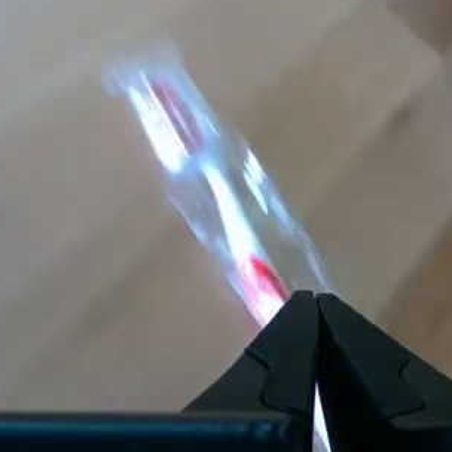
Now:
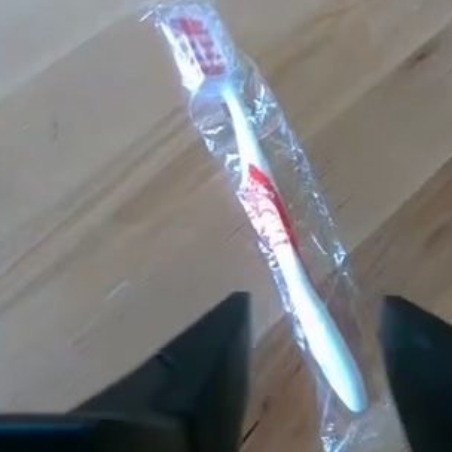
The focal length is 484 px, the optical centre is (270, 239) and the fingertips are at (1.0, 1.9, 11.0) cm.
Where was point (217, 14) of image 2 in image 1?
[189, 77]
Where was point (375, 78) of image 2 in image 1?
[356, 141]
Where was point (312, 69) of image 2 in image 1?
[292, 133]
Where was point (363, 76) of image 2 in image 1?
[346, 140]
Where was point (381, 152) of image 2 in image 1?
[373, 222]
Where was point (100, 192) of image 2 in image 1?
[63, 290]
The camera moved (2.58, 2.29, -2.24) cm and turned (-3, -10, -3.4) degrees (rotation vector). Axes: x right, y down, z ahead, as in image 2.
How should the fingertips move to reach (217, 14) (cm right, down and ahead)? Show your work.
Match in image 1: (189, 77)
Lens distortion: small
Without the rotation = (189, 77) rotated by (3, 10, 3.4) degrees = (284, 48)
Parallax in x = 284 - 217 = 67 px
Pixels from centre = 284 - 270 = 14 px
Depth = (focal length · move right - pixels from centre · move ahead) / parallax = (484 · 2.58 - 14 · (-2.24)) / 67 = (1248.72 - (-31.36)) / 67 = 1280.08 / 67 = 19.1 cm
Right of the camera = (x - centre x) · depth / focal length = (217 - 270) · 19.1 / 484 = -2.1 cm
Down from the camera = (y - centre y) · depth / focal length = (14 - 239) · 19.1 / 484 = -8.9 cm
Offset = (right, down, depth) - fingertips = (-2.1, -8.9, 19.1) - (1.0, 1.9, 11.0) = (-3.1, -10.8, 8.1) cm
Between the fingers? no
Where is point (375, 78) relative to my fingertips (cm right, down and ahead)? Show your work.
Match in image 1: (356, 141)
Lens distortion: small
Without the rotation = (356, 141) rotated by (3, 10, 3.4) degrees = (455, 117)
Parallax in x = 455 - 375 = 80 px
Pixels from centre = 455 - 270 = 185 px
Depth = (focal length · move right - pixels from centre · move ahead) / parallax = (484 · 2.58 - 185 · (-2.24)) / 80 = (1248.72 - (-414.4)) / 80 = 1663.12 / 80 = 20.8 cm
Right of the camera = (x - centre x) · depth / focal length = (375 - 270) · 20.8 / 484 = 4.5 cm
Down from the camera = (y - centre y) · depth / focal length = (78 - 239) · 20.8 / 484 = -6.9 cm
Offset = (right, down, depth) - fingertips = (4.5, -6.9, 20.8) - (1.0, 1.9, 11.0) = (3.5, -8.8, 9.8) cm
Between the fingers? no
